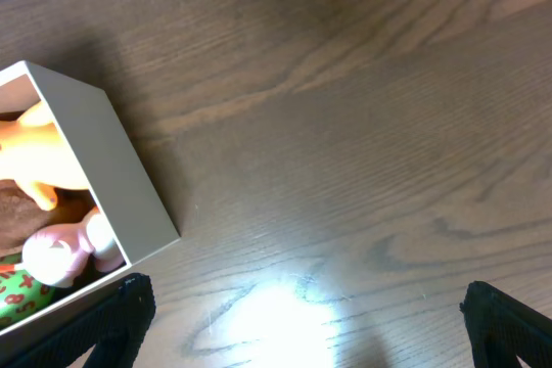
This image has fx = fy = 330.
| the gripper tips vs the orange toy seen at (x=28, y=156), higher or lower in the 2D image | lower |
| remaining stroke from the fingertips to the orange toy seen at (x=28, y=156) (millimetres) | 203 |
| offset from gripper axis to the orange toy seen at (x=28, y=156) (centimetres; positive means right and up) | (-25.0, -3.0) |
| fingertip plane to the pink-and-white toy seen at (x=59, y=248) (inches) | 6.5 |
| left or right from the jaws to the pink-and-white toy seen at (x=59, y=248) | left |
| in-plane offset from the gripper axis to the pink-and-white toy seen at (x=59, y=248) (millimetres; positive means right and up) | (-218, -103) |
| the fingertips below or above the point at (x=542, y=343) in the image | above |
